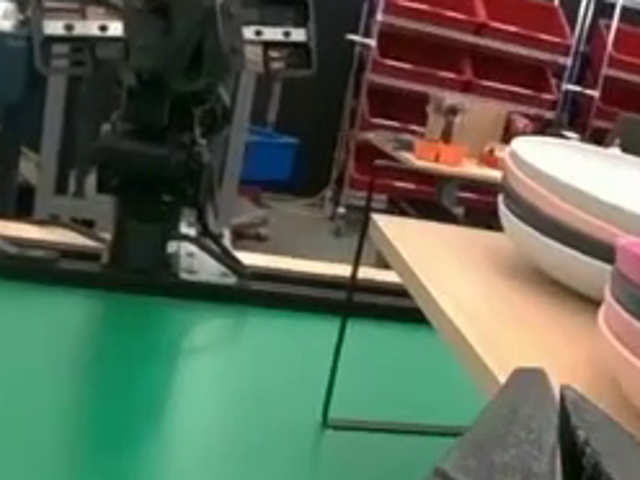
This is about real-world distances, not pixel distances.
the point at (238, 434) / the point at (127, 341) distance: 14.7 cm
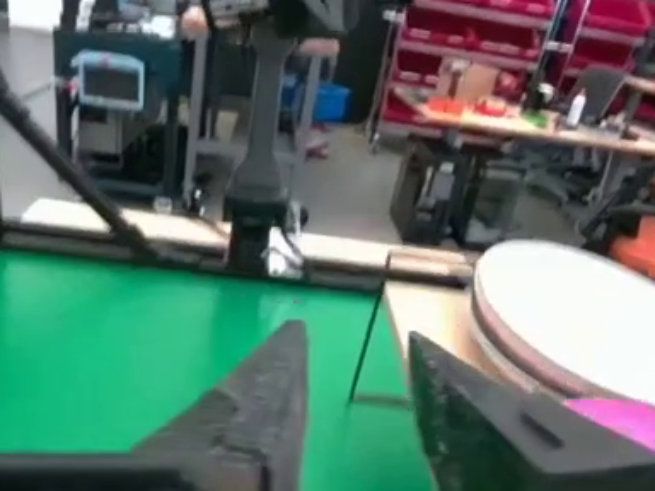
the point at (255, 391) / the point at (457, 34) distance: 413.2 cm
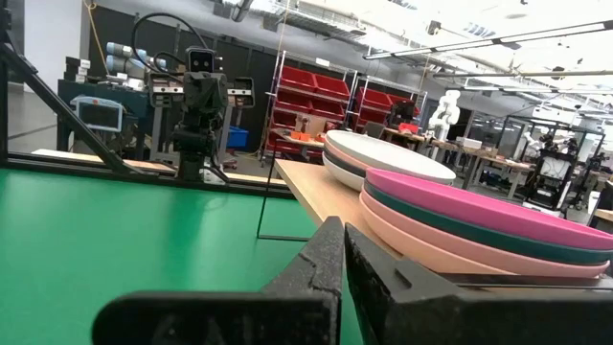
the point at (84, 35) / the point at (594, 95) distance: 743.5 cm
